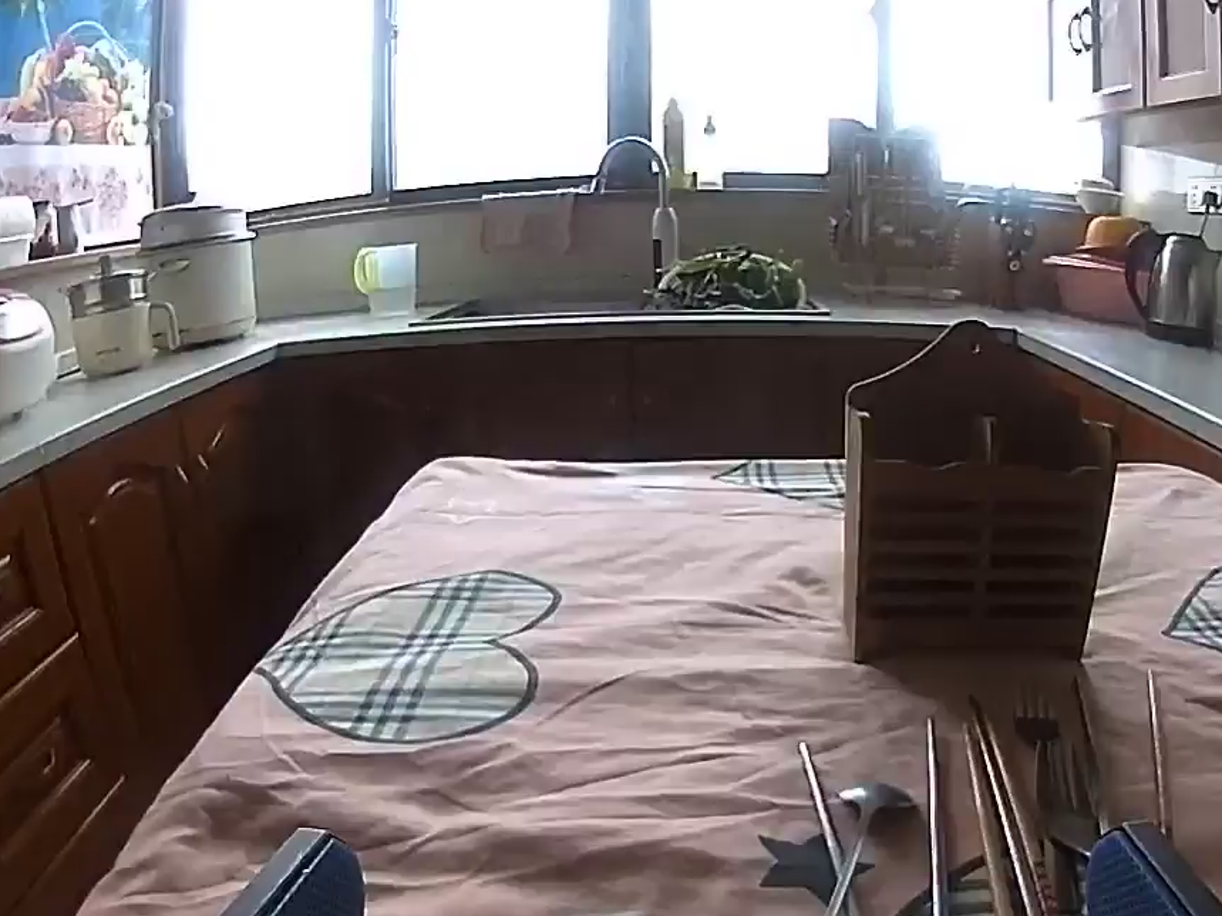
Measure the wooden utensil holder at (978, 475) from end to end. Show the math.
Actual size ≈ 19.0 cm
Opposite edges: (980, 323), (980, 652)
Size in the image = 652 − 323 = 329 px
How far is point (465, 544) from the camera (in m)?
0.640
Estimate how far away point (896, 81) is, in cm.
200.6
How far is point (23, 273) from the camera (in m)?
1.282
